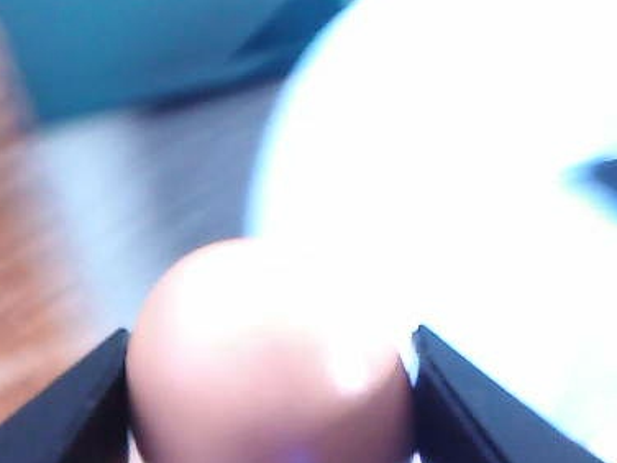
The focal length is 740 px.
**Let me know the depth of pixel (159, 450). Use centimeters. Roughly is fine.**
10 cm

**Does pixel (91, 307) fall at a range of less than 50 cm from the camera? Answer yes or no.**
yes

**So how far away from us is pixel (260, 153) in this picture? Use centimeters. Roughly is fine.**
37 cm

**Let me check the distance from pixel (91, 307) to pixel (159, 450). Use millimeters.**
217 mm

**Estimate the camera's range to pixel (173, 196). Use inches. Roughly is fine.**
13 in

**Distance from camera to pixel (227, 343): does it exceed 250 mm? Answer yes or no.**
no

